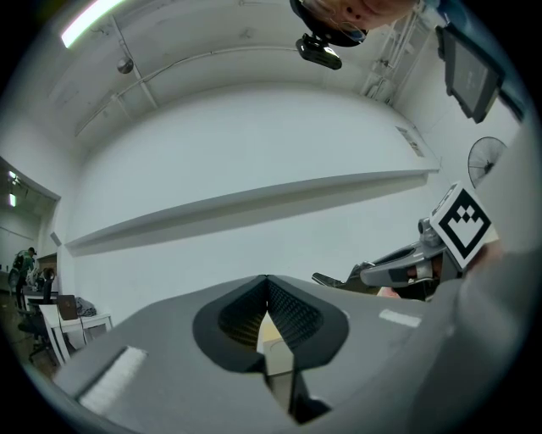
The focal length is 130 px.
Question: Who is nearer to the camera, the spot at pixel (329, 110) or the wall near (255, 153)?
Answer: wall near (255, 153)

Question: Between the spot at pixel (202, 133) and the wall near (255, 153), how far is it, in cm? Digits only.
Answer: 53.9

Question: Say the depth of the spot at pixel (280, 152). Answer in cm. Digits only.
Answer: 84.1

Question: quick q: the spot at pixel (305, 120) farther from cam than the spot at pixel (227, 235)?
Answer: Yes.

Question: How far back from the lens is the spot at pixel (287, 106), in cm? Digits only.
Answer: 107.3

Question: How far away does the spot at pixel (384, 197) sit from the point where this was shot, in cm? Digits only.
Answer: 97.9

